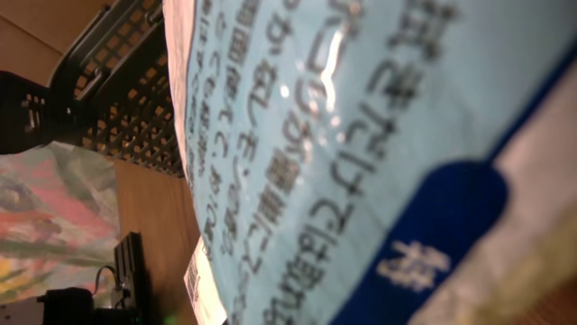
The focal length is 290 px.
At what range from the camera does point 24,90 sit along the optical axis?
0.828 feet

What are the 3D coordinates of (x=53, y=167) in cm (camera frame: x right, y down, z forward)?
(-69.3, 1.9, 86.5)

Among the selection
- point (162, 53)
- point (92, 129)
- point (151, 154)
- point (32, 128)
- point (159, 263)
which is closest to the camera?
point (32, 128)

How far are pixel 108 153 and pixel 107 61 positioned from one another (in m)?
0.265

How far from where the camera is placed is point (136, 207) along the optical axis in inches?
28.36

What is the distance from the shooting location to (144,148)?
47.5cm

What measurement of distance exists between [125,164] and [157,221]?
0.309 metres

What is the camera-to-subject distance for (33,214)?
0.924m

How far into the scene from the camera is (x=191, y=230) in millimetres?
572

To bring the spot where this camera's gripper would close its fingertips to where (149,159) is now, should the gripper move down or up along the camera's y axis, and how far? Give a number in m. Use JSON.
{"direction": "up", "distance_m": 0.038}

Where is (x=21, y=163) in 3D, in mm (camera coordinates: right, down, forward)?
(-747, 8, 818)

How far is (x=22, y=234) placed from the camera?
3.111 feet

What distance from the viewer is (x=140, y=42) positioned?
35.7 centimetres

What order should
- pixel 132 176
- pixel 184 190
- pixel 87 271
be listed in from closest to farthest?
pixel 184 190
pixel 132 176
pixel 87 271

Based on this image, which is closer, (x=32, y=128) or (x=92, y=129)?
(x=32, y=128)

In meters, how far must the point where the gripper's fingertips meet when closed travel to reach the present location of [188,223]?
0.534

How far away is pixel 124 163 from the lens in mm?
868

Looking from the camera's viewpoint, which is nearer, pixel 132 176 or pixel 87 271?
pixel 132 176

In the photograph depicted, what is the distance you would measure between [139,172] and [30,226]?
0.496 m

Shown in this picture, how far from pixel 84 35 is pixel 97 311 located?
1.678 ft

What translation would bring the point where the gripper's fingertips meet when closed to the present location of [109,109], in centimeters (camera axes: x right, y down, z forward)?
(-24.2, -10.5, 30.5)

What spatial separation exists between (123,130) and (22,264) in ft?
3.197

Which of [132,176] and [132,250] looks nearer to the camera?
[132,250]

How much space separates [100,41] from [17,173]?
54.6 centimetres

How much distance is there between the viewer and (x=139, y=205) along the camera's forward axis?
2.351ft

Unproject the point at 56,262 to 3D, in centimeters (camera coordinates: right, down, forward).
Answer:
(-84.1, 37.0, 106.1)
